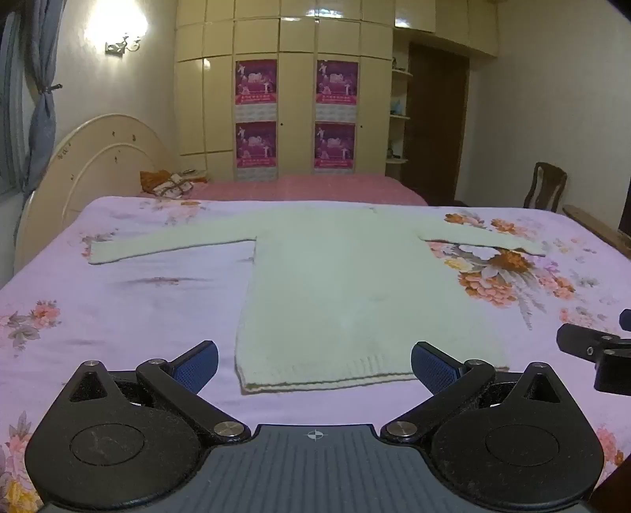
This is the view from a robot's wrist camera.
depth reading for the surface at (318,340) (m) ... 0.38
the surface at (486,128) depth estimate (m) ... 2.77
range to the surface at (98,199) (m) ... 0.72
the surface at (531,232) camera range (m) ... 0.74
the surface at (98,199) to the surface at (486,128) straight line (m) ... 3.72
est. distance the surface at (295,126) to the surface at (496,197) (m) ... 2.36
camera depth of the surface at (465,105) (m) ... 2.94
